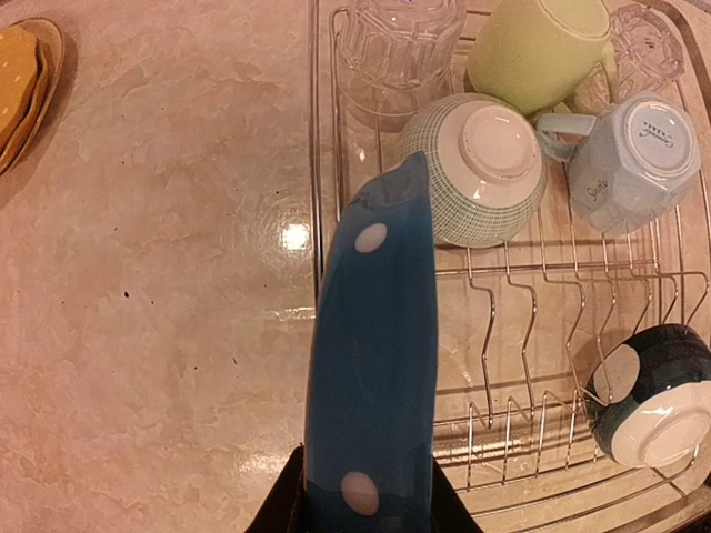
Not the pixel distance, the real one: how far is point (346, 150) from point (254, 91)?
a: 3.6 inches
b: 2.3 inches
a
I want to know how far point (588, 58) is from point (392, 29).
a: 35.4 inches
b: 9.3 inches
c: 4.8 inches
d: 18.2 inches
c
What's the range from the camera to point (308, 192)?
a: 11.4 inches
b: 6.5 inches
a
